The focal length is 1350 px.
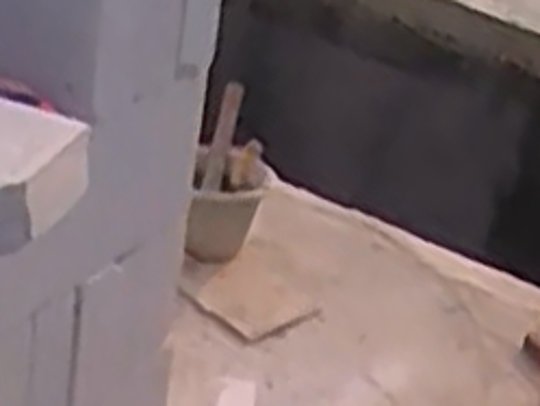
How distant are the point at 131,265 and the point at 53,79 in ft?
0.79

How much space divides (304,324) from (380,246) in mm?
328

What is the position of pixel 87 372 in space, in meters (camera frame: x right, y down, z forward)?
(-0.212, 0.198, 1.589)

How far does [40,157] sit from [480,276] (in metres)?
1.71

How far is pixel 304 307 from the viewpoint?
254.8 centimetres

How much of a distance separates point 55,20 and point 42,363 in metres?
0.37

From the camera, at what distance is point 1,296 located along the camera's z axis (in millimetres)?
1343

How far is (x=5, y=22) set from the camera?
144.8 cm

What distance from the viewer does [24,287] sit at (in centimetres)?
137.3

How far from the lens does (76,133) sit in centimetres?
119.6

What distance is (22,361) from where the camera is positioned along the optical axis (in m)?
1.44

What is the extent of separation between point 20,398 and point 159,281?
0.27 meters

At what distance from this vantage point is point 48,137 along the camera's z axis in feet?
3.87

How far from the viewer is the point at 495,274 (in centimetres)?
274.2

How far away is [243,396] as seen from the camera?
2.22m

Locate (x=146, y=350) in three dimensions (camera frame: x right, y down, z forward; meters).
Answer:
(-0.156, 0.187, 1.718)

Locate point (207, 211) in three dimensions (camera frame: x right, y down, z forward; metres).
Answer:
(-0.122, 0.017, 2.640)
